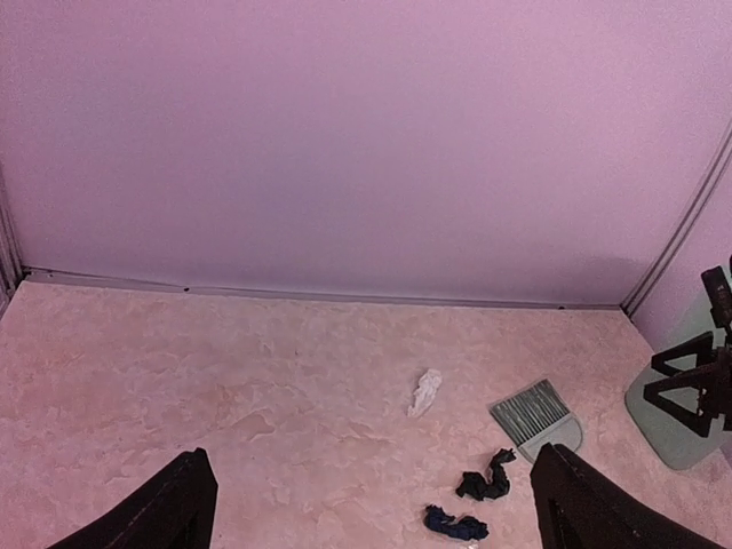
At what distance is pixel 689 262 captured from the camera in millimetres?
683

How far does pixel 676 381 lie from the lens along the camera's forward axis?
0.29m

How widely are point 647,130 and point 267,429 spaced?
2.287 feet

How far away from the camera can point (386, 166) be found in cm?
48.1

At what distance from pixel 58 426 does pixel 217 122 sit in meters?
0.36

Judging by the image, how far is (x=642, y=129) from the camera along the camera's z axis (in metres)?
0.52

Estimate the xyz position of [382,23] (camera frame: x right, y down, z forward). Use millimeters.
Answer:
(16, -264, 368)

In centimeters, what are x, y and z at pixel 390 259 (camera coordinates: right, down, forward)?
(3.3, -2.3, 57.5)

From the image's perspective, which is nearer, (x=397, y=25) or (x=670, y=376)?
(x=670, y=376)

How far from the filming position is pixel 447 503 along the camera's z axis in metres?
0.36

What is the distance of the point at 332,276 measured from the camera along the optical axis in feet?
1.88

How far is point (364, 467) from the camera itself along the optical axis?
0.37 m

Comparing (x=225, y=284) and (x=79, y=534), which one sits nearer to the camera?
(x=79, y=534)

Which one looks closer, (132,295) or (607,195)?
(132,295)

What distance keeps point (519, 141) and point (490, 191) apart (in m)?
0.08

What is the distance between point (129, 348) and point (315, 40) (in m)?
0.39

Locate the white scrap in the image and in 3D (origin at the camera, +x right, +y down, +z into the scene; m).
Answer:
[424,391], at (0.068, 0.137, 0.460)

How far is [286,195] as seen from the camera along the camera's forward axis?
47.6cm
